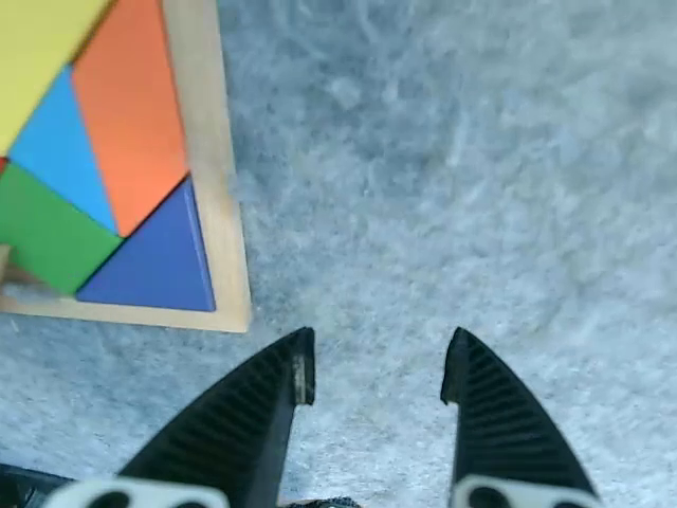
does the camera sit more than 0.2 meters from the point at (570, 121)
no
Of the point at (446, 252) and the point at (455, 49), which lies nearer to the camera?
the point at (455, 49)
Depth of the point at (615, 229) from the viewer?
roughly 0.138 meters
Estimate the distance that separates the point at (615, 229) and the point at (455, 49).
roughly 0.070 meters
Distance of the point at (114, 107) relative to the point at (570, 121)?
roughly 0.114 meters
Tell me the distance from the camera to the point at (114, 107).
roughly 0.119 meters
